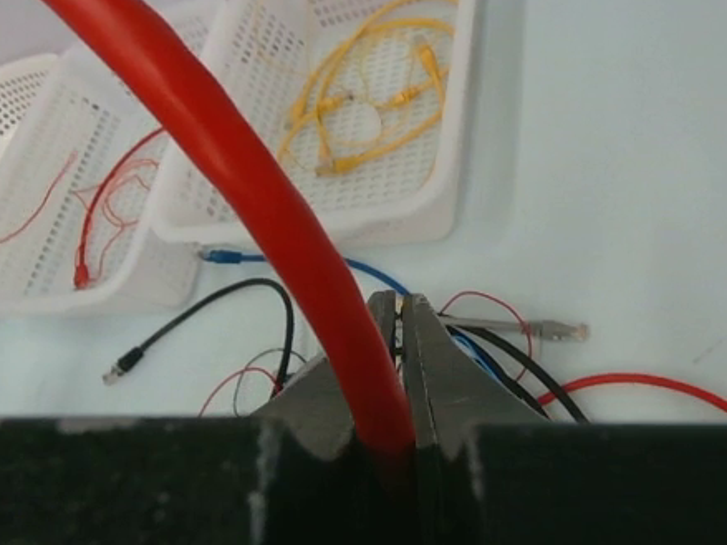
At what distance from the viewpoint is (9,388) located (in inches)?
27.09

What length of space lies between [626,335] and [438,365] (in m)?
0.36

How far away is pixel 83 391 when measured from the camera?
0.63m

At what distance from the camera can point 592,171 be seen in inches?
19.09

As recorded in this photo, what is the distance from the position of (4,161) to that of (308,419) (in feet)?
2.42

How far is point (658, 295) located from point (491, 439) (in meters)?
0.43

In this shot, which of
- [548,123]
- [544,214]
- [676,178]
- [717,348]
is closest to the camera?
[717,348]

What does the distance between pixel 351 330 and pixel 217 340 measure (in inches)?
21.00

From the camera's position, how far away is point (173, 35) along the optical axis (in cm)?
5.7

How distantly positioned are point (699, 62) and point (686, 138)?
74 mm

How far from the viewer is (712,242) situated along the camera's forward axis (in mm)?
418

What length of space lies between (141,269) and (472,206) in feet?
0.89

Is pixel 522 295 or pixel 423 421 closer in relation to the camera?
pixel 423 421

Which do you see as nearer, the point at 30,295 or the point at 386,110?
the point at 386,110

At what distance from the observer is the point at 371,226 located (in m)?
0.44

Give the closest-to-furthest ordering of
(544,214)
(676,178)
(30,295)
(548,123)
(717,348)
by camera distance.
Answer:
(717,348)
(676,178)
(544,214)
(548,123)
(30,295)

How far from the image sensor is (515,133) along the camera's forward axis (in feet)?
1.76

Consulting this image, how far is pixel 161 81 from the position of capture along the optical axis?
0.06 meters

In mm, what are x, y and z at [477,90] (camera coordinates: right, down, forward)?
(104, -166, 578)

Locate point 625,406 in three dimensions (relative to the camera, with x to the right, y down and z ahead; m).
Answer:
(0.164, 0.084, 0.401)

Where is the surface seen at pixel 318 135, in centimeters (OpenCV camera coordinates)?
(-4.3, -13.5, 63.2)

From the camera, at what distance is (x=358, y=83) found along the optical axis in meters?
0.64

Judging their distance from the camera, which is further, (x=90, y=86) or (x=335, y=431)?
(x=90, y=86)
